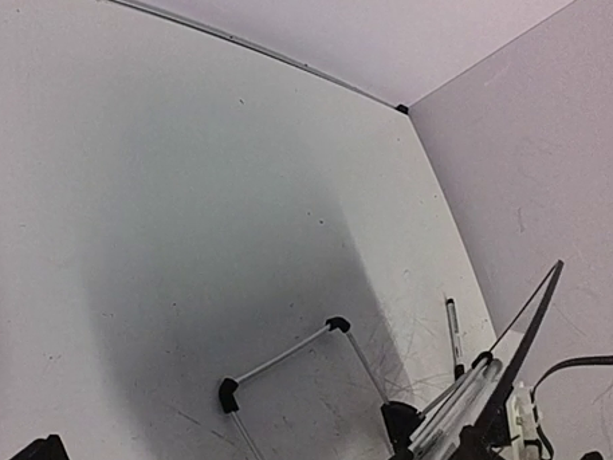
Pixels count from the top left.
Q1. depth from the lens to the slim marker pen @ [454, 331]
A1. ~62.4 centimeters

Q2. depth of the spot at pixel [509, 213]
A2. ~77.3 centimeters

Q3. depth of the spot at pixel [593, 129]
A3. ~67.6 centimeters

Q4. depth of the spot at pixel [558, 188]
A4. ~71.7 centimeters

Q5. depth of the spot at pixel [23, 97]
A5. ~28.9 centimeters

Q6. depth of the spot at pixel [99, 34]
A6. ~37.2 centimeters

